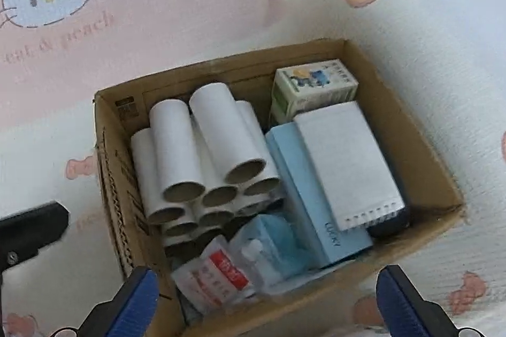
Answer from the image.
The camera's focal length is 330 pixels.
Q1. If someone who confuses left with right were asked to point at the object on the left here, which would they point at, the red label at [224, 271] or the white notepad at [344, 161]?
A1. The white notepad.

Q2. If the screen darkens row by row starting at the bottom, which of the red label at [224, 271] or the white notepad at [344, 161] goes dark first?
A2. The red label.

